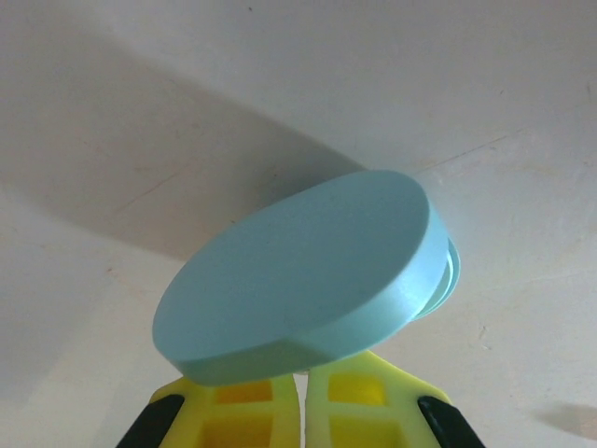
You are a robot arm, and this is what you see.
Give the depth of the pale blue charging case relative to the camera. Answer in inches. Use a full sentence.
The distance from the camera to the pale blue charging case is 2.3 in.
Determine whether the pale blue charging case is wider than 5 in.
no
